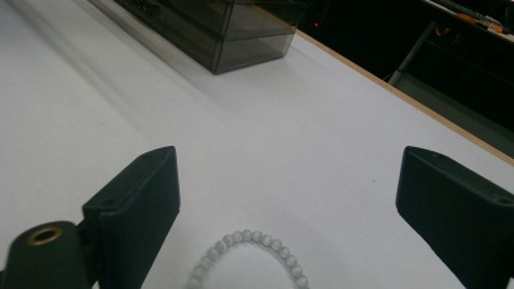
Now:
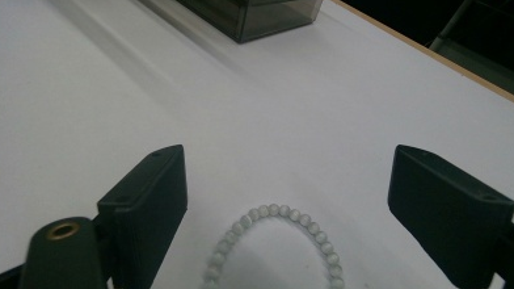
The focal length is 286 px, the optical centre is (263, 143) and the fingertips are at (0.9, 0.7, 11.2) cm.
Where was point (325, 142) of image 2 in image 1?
[296, 169]
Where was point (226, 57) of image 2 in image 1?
[202, 86]
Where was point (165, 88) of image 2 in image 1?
[143, 115]
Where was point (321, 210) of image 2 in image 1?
[292, 235]
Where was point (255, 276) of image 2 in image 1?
out of view
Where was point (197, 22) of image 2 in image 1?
[175, 54]
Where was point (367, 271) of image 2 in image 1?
out of view
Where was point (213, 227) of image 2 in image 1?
[188, 253]
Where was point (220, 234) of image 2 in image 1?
[196, 260]
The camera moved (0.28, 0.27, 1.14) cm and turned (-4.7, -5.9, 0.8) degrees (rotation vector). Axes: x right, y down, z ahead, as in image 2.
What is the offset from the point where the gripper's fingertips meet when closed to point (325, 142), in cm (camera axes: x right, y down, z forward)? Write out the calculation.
Same point in image 1: (296, 169)
Lens distortion: small
With the camera's turn undone = (296, 169) rotated by (4.7, 5.9, -0.8) degrees = (326, 145)
Parallax in y = 145 - 142 = 3 px, too small to triangulate
Depth by eye ≈ 19.9 cm
Right of the camera = (x - centre x) × depth / focal length = (325 - 263) × 19.9 / 286 = 4.3 cm
Down from the camera = (y - centre y) × depth / focal length = (142 - 143) × 19.9 / 286 = -0.1 cm
From the fingertips = (right, down, depth) - fingertips = (4.3, -0.1, 19.9) - (0.9, 0.7, 11.2) = (3.4, -0.8, 8.7) cm
Between the fingers? no
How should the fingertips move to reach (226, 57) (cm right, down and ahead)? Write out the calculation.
Same point in image 1: (202, 86)
Lens distortion: small
With the camera's turn undone = (202, 86) rotated by (4.7, 5.9, -0.8) degrees = (230, 63)
Parallax in y = 63 - 57 = 6 px, too small to triangulate
Depth by eye ≈ 24.6 cm
Right of the camera = (x - centre x) × depth / focal length = (226 - 263) × 24.6 / 286 = -3.2 cm
Down from the camera = (y - centre y) × depth / focal length = (57 - 143) × 24.6 / 286 = -7.4 cm
From the fingertips = (right, down, depth) - fingertips = (-3.2, -7.4, 24.6) - (0.9, 0.7, 11.2) = (-4.1, -8.1, 13.4) cm
Between the fingers? no
